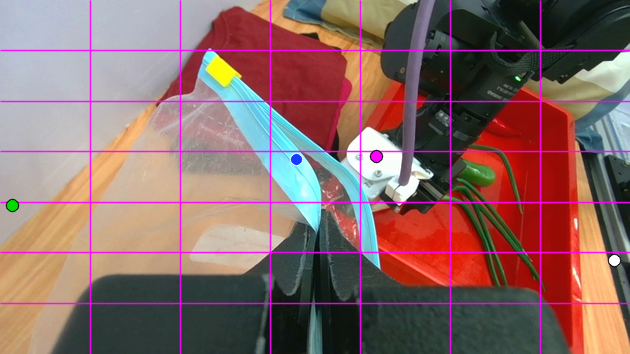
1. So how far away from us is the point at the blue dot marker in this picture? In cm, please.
That's 12.5 centimetres.
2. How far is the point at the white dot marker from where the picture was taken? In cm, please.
Somewhere near 49.3 centimetres.
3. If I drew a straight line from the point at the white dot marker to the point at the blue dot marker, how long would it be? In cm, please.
It comes to 61.1 centimetres.
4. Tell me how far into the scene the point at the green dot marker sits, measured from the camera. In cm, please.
Looks like 29.0 centimetres.
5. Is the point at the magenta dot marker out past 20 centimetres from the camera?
Yes.
